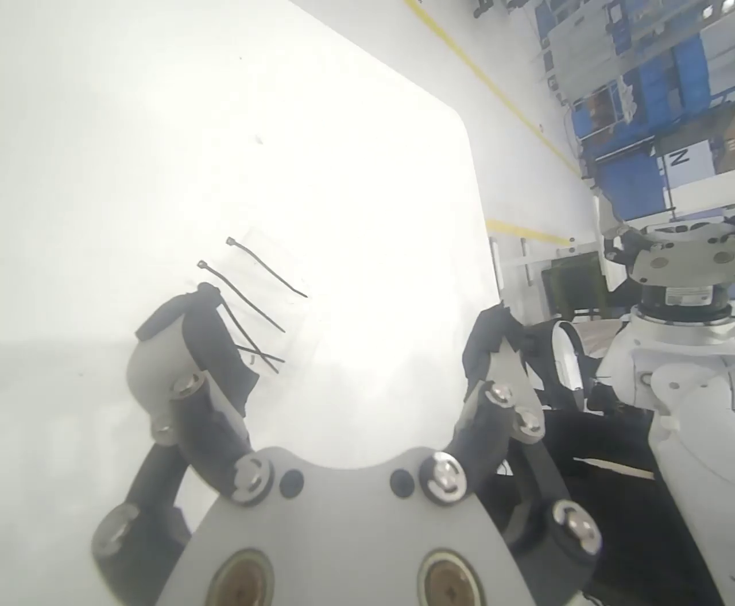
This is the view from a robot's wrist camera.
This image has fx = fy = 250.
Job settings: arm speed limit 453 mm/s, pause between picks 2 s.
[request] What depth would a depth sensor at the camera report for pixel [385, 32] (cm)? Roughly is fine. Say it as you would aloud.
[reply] One hundred fifty-three centimetres
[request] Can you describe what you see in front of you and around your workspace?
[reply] My open gripper is over a smooth white surface with several thin black cable ties lying near the left finger. To the right there is another white and grey robot arm, and beyond it a pale floor with yellow lines. Blue objects and other clutter fill the upper right background.
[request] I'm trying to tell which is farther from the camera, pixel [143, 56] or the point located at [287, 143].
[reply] The point located at [287, 143]
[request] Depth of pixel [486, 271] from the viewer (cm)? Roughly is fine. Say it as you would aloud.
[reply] Fifty-two centimetres
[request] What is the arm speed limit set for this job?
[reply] 453 mm/s
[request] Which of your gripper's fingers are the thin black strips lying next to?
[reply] They are next to the left finger.
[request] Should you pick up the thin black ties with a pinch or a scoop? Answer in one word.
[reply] Pinch
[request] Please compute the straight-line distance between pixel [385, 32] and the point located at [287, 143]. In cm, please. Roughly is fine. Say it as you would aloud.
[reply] One hundred ninety-three centimetres
